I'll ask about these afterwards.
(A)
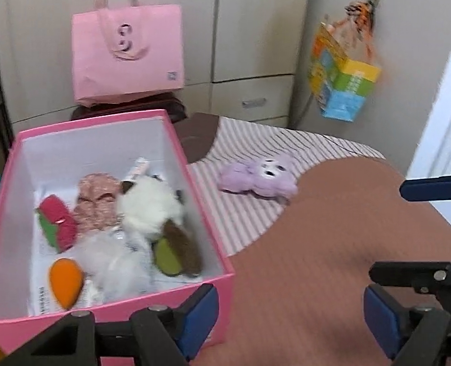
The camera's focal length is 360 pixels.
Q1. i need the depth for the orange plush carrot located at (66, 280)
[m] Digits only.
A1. 0.328

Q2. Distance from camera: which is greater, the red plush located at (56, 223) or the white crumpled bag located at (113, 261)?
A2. red plush

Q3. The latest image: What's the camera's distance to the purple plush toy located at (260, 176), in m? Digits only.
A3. 0.489

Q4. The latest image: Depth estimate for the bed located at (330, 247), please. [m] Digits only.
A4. 0.430

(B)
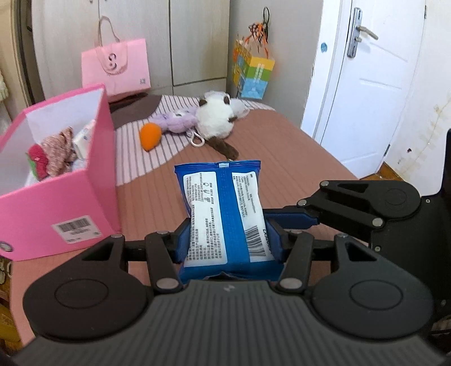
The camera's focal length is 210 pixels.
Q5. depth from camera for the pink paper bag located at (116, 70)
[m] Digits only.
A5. 0.750

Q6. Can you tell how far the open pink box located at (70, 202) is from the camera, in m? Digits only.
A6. 0.155

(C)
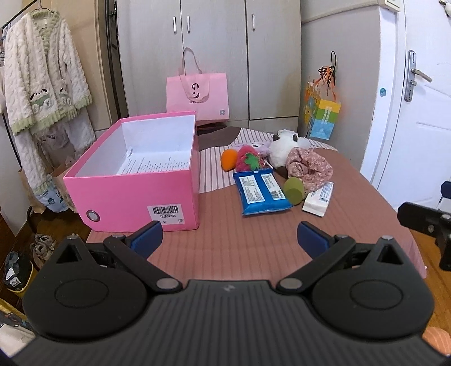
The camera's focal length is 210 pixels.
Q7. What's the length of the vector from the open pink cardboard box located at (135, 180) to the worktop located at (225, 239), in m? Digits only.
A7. 0.153

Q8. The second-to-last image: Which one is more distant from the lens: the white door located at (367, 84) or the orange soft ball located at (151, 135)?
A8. white door

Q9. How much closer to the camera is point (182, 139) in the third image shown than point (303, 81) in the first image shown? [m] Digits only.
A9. 0.802

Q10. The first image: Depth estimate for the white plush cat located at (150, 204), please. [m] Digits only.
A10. 0.378

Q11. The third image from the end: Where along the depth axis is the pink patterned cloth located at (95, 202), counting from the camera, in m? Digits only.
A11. 0.413

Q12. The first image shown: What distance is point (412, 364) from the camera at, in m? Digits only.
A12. 0.062

